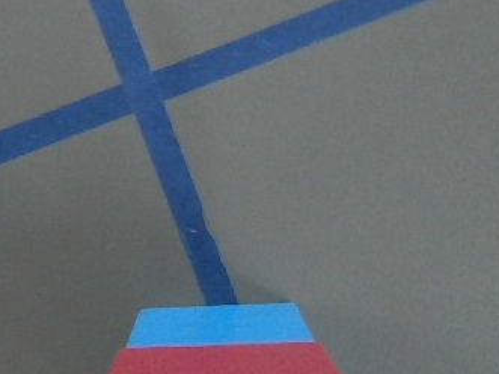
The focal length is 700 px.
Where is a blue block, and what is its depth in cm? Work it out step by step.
Position in the image: (217, 323)
Edges: (134, 328), (304, 321)
Size in the image = sqrt((304 - 134)**2 + (328 - 321)**2) = 170 px
Actual size ~ 4.8 cm
Depth = focal length * actual size / size in the image = 700 * 4.8 / 170 = 19.8 cm
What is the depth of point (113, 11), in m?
0.219
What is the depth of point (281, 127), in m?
0.220
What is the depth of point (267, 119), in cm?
22.0
